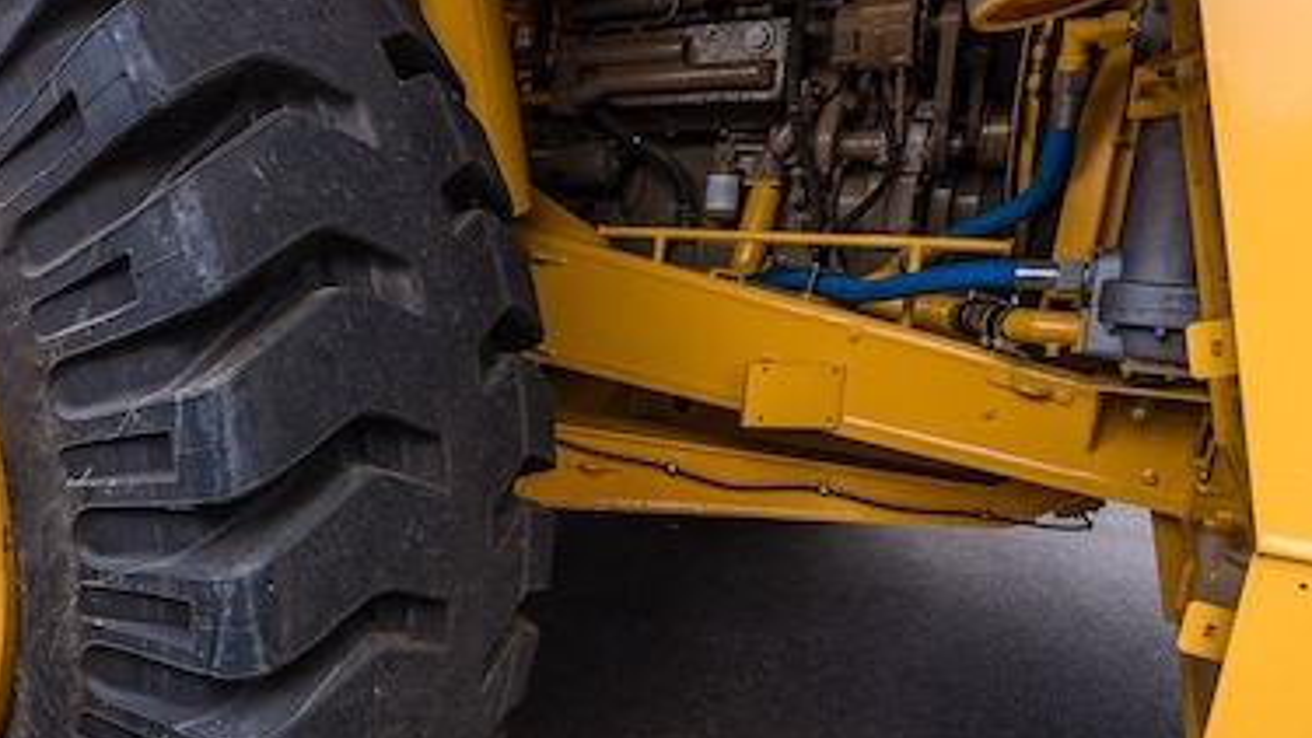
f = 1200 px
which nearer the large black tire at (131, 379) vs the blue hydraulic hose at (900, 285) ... The large black tire.
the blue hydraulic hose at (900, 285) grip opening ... 0.04 metres.
